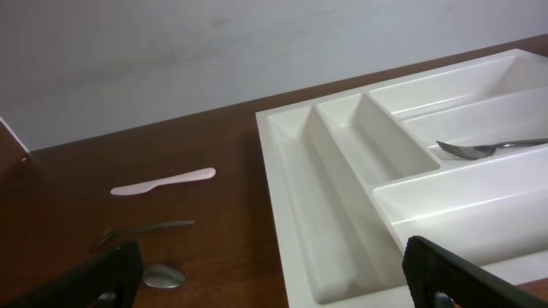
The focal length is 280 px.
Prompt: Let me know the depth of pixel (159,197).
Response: 39.8 centimeters.

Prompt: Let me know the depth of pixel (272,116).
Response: 42.8 centimeters.

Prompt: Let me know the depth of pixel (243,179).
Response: 39.3 centimeters.

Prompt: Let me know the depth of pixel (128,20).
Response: 50.9 centimeters.

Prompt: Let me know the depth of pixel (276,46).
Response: 55.5 centimeters.

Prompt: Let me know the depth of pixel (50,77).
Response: 54.6 centimeters.

